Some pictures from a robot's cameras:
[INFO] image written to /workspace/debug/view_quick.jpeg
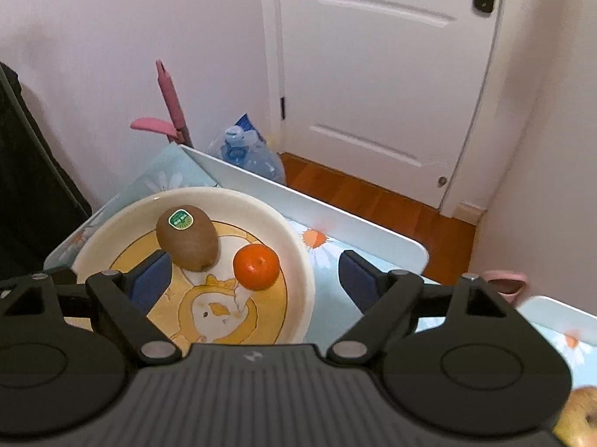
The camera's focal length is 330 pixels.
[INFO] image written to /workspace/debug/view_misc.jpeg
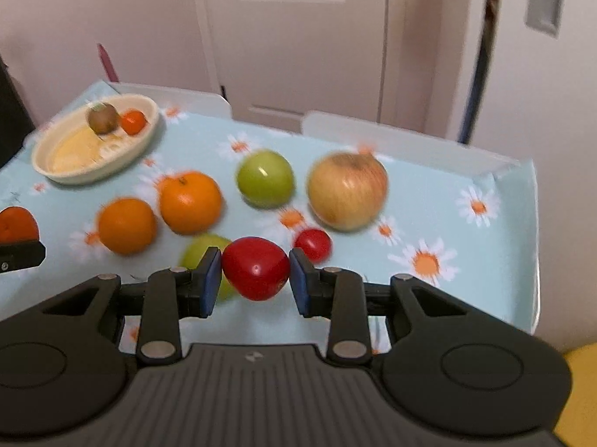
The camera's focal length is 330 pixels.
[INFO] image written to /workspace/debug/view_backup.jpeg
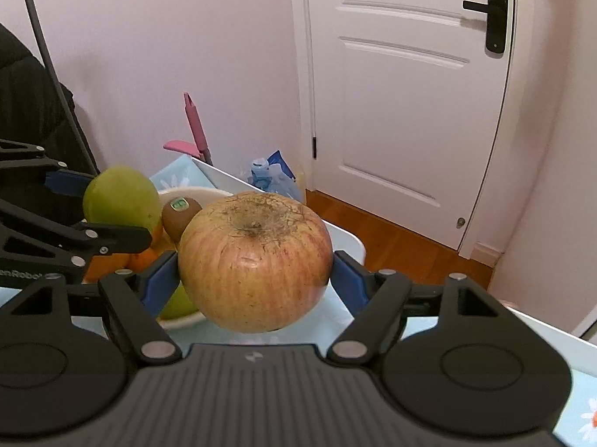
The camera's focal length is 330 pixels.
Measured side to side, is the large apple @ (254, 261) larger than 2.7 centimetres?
Yes
